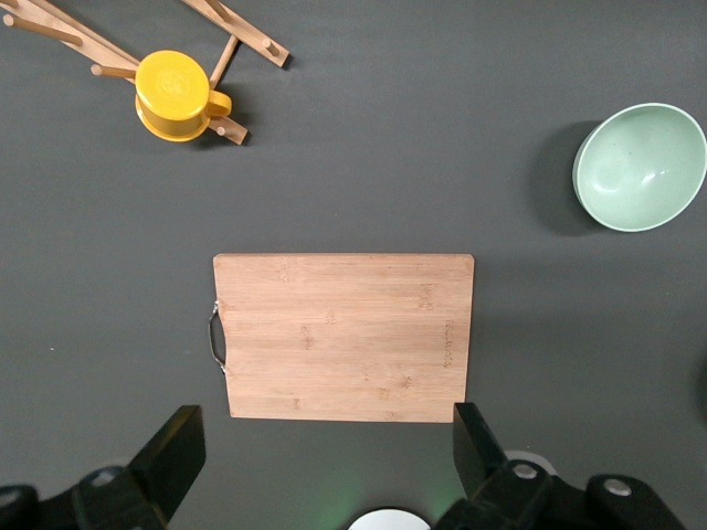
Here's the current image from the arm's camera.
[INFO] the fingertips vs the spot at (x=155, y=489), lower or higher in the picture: higher
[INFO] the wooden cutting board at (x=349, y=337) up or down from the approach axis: down
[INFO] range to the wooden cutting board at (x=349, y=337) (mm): 571
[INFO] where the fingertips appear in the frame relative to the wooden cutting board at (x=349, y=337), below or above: below
